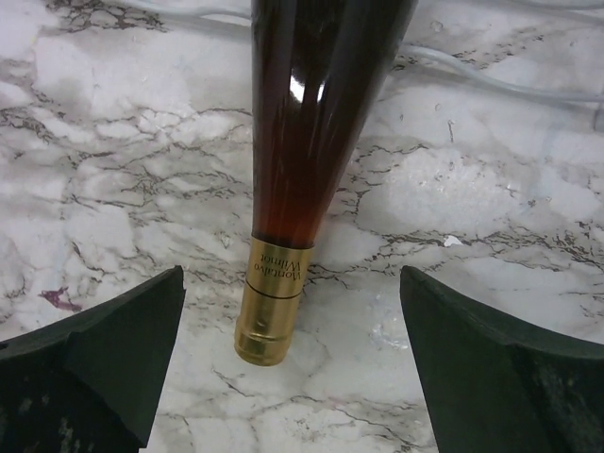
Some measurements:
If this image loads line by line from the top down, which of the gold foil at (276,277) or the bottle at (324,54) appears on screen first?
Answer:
the bottle
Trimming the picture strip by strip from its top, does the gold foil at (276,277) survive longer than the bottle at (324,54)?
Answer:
yes
